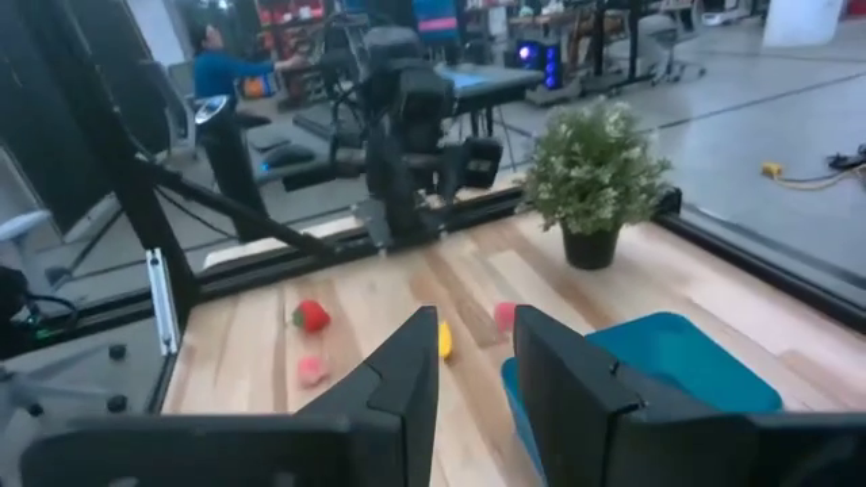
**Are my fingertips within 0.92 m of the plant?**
yes

